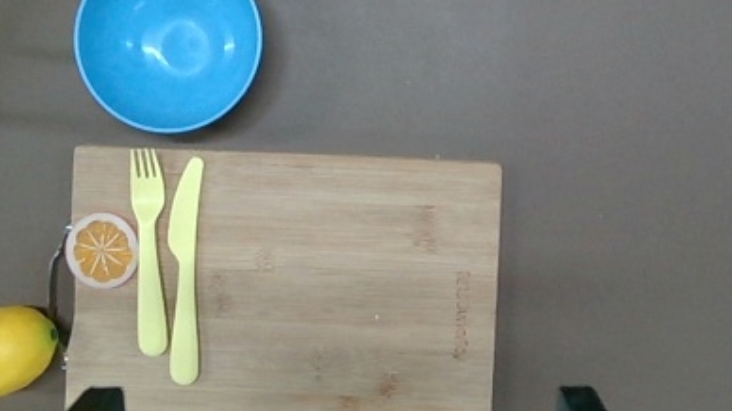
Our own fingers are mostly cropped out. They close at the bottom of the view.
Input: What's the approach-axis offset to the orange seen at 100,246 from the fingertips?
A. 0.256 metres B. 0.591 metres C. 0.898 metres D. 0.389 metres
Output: D
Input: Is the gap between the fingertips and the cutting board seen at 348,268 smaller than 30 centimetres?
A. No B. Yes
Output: A
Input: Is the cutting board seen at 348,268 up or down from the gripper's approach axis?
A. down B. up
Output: A
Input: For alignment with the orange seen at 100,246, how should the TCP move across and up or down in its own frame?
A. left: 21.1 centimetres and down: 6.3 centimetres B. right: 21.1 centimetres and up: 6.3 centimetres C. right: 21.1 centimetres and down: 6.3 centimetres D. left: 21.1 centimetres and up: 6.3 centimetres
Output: A
